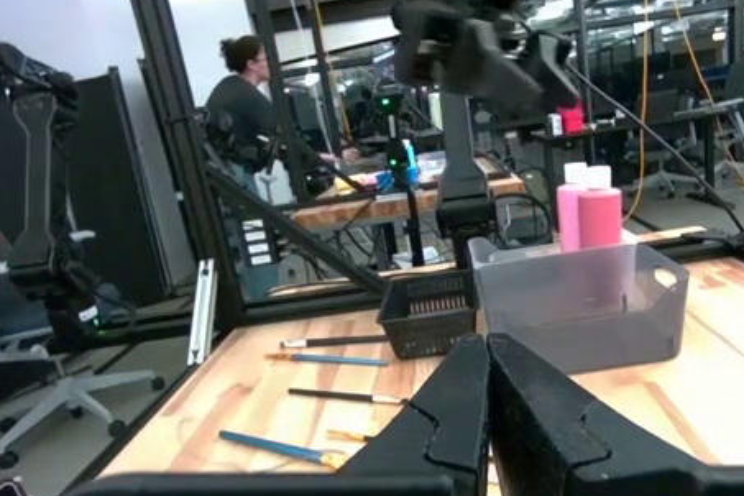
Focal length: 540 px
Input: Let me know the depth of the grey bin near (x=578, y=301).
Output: Estimated at 62 cm.
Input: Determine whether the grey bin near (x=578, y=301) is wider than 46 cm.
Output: No
